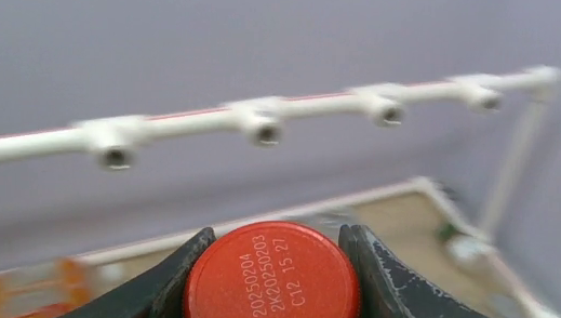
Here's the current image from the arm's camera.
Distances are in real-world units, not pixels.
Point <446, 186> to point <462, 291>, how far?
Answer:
Roughly 30.1 cm
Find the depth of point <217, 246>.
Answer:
Roughly 10.9 cm
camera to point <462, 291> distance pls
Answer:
Roughly 79.2 cm
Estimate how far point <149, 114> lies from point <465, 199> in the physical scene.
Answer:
Roughly 70.5 cm
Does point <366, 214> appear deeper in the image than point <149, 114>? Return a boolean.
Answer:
True
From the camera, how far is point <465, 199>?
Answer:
Roughly 102.5 cm
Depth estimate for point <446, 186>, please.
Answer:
Roughly 103.4 cm
